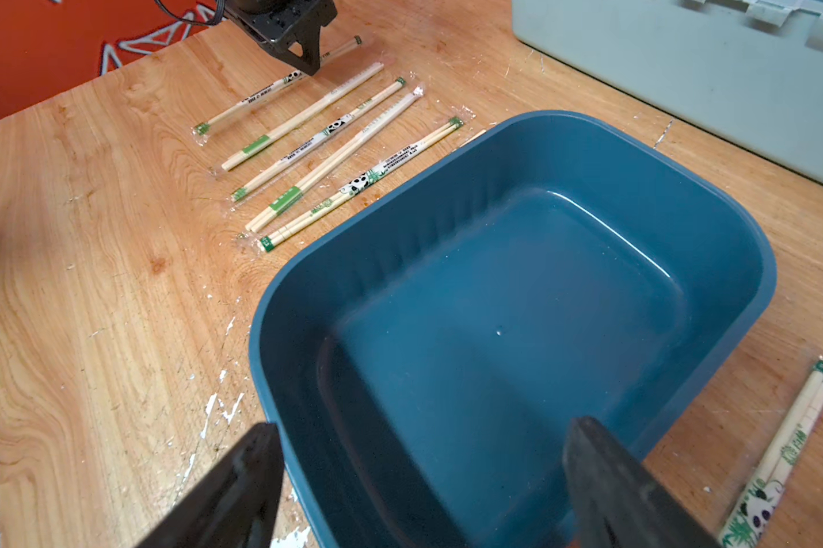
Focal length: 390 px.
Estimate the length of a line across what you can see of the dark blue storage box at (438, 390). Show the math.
Real size ~ 24.5 cm
Edges: (315, 532), (650, 149)
Apparent size = sqrt((650 - 315)**2 + (532 - 149)**2) = 509 px
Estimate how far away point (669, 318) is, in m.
0.234
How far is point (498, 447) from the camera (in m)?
0.204
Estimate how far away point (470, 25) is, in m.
0.482
